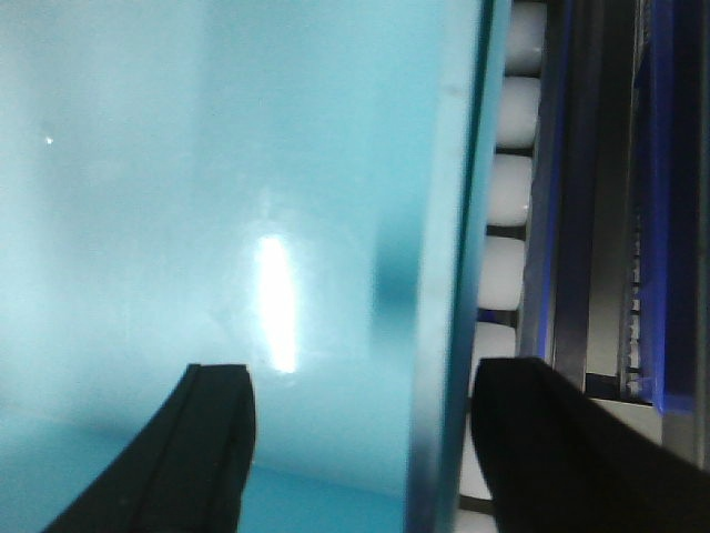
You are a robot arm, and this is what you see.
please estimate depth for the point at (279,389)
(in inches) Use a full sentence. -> From the viewpoint of this photo, the point at (279,389) is 8.3 in away.
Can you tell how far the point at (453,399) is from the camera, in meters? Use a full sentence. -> In camera coordinates, the point at (453,399) has a depth of 0.099 m.
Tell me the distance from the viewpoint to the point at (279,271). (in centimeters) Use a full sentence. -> The z-distance from the camera to the point at (279,271) is 20.5 cm.
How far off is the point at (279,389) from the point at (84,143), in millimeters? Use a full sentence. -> Measured point to point, the point at (84,143) and the point at (279,389) are 122 mm apart.
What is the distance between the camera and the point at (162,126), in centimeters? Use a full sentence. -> The camera is separated from the point at (162,126) by 21.0 cm.
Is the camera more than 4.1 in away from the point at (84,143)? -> yes
